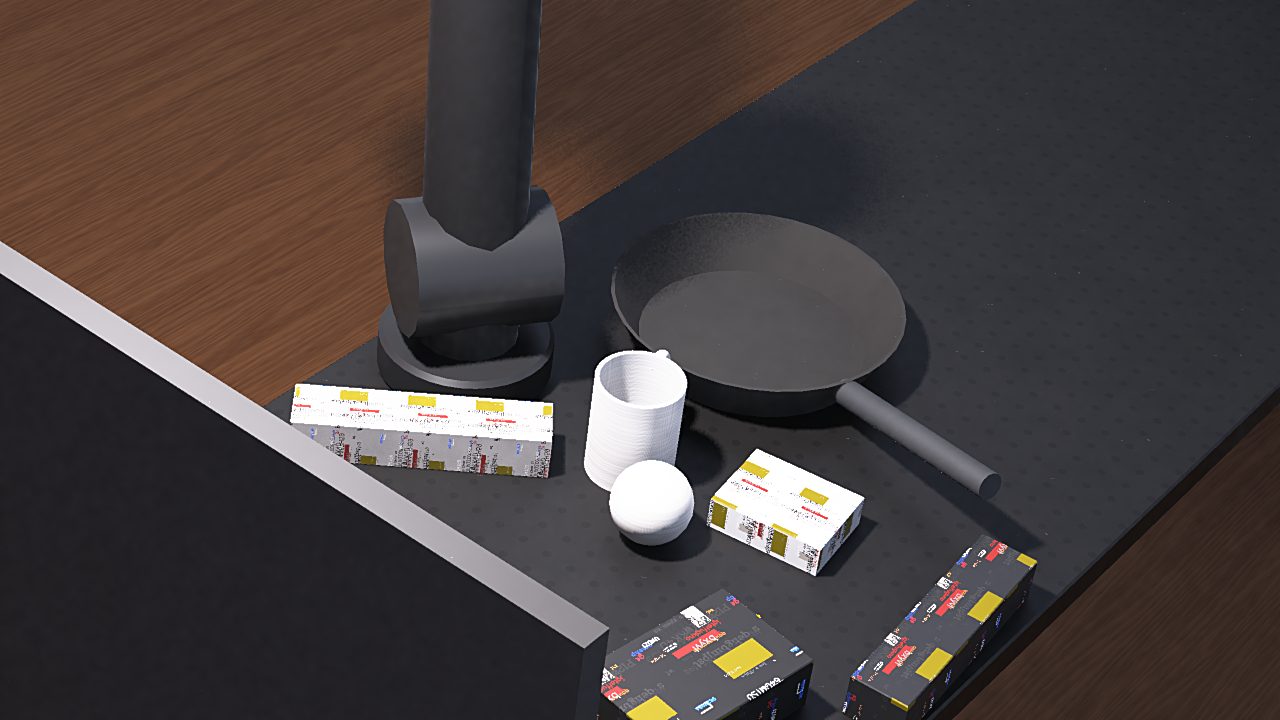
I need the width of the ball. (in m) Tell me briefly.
About 0.06 m.
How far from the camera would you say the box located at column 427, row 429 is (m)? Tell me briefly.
About 1.96 m.
